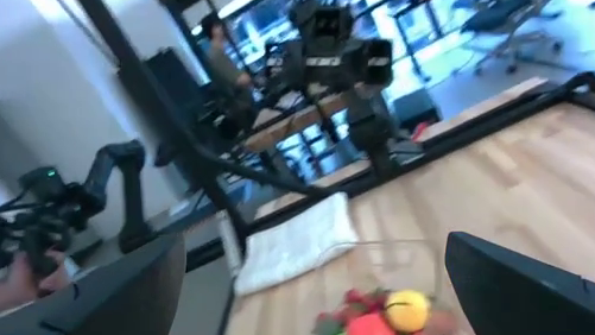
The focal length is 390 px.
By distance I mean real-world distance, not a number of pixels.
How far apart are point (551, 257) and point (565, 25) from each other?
4194mm

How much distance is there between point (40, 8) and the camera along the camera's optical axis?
3.68m

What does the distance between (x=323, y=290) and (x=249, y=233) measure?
32.6 centimetres

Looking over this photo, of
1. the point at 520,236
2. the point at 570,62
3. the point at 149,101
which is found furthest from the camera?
the point at 570,62

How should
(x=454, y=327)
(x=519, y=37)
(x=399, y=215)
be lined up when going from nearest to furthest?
(x=454, y=327) < (x=399, y=215) < (x=519, y=37)

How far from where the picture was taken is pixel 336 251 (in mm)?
677

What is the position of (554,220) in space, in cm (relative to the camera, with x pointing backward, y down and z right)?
(-51.7, 7.1, 34.3)

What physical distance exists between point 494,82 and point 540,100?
2.90m

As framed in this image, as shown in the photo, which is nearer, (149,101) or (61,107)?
(149,101)

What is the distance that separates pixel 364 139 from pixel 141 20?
3847 mm

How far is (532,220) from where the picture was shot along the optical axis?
0.54 m

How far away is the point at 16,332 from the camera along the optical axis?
0.179 ft

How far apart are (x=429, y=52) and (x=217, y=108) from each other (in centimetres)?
301.1

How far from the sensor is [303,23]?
1.958 ft

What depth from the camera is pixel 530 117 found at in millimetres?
788

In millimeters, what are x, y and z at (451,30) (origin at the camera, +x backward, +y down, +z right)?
(-4206, -1465, 1650)

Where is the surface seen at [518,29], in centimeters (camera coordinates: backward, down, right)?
(-386.3, -135.8, 217.1)

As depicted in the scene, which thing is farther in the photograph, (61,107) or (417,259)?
(61,107)

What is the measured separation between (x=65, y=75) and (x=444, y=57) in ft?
12.95

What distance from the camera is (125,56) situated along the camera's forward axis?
751mm

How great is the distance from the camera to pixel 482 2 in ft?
12.18

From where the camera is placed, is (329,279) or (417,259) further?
(329,279)

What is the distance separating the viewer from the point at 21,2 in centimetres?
362.6
